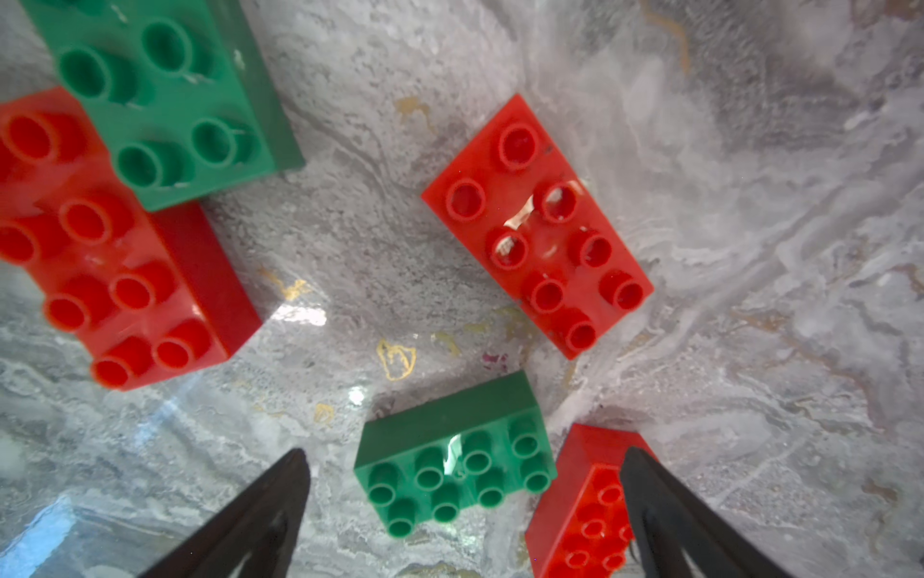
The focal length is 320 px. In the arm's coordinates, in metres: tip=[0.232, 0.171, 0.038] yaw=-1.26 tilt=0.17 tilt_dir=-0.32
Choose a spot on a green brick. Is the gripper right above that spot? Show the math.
Green brick: at (450, 470)
Going straight down, the gripper lands at: (461, 437)
Gap right in the image ≈ -0.004 m
Gap up in the image ≈ -0.012 m
Image right, in the arm's axes = (cos(yaw), sin(yaw)) = (cos(-1.26), sin(-1.26)) = (0.306, -0.952)
Image up, in the arm's axes = (-sin(yaw), cos(yaw)) = (0.952, 0.306)
Move = gap right × image right + gap up × image up = -0.004 × (0.306, -0.952) + (-0.012) × (0.952, 0.306) = (-0.013, 0.000) m
Goal = tip + move = (0.232, 0.171) + (-0.013, 0.000) = (0.219, 0.171) m
Length of the move = √((-0.013)² + 0.000²) = 0.013 m
Lined up (within 0.02 m)? 0.013 < 0.02, so yes
